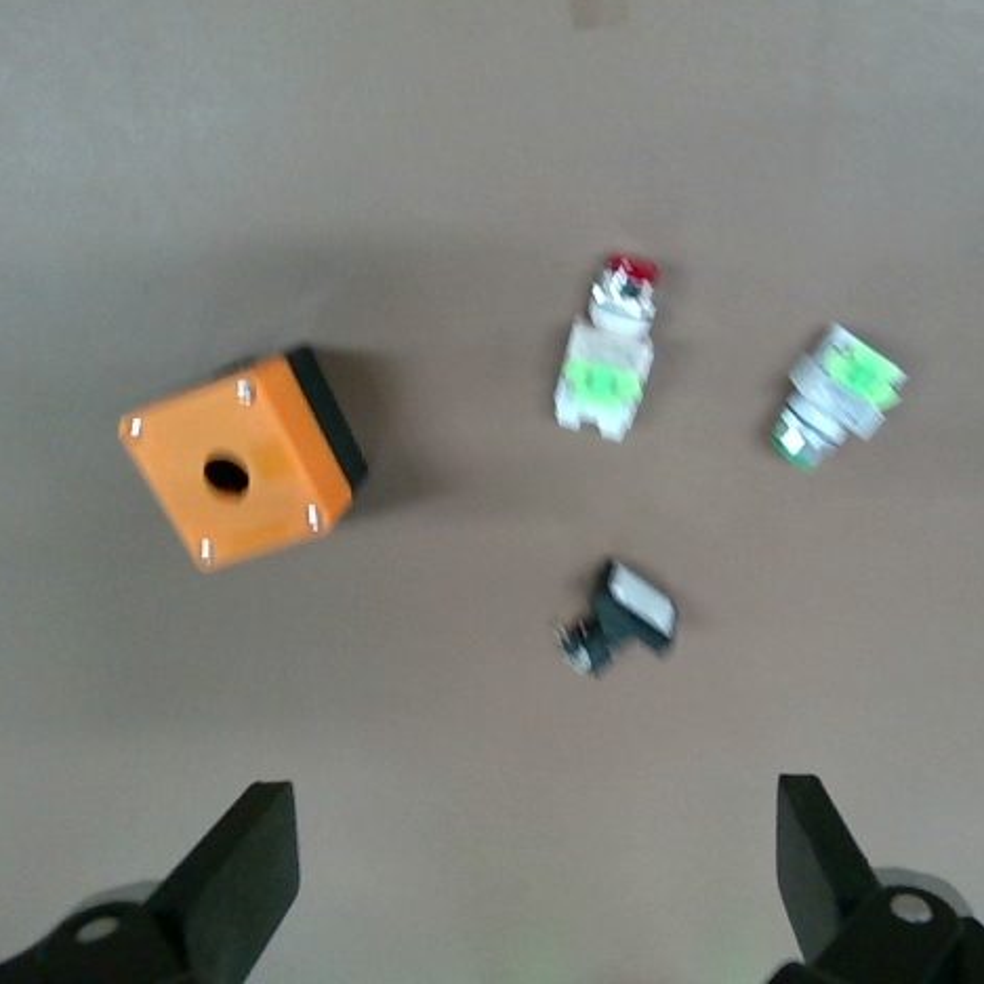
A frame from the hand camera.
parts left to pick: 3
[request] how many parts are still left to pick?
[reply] There are 3 parts left to pick.
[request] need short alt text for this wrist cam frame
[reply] Top-down view of a box with a hole in its face and several small switch-like parts on a plain surface, with gripper fingers at the bottom edge.
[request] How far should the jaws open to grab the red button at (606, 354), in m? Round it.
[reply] roughly 0.04 meters
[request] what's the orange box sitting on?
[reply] a plain grey-brown surface
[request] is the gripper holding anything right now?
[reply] No, the gripper fingers are open with nothing between them.
